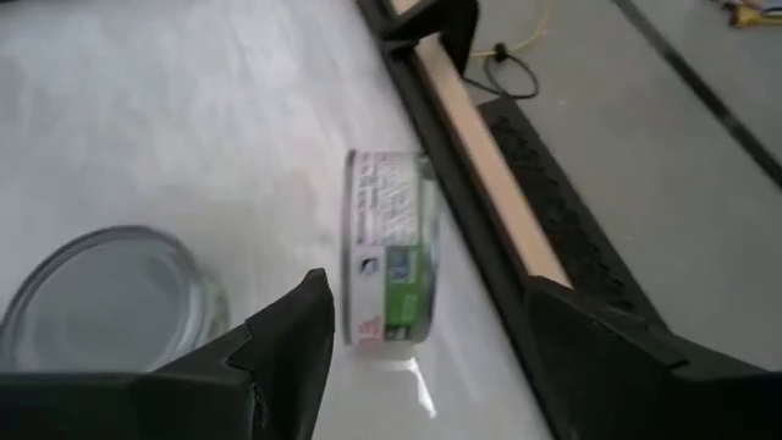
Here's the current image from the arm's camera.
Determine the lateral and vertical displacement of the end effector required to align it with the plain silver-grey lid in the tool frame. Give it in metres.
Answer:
The move is 0.131 metres left and 0.038 metres down.
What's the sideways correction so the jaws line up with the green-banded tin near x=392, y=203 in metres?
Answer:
0.011 metres left or so.
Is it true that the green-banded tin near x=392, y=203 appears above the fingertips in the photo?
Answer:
Yes.
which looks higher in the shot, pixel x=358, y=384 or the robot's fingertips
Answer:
The robot's fingertips are higher in the shot.
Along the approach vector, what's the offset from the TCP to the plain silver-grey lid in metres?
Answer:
Approximately 0.044 metres.
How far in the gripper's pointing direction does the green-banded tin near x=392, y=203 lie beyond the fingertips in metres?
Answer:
0.026 metres or so.
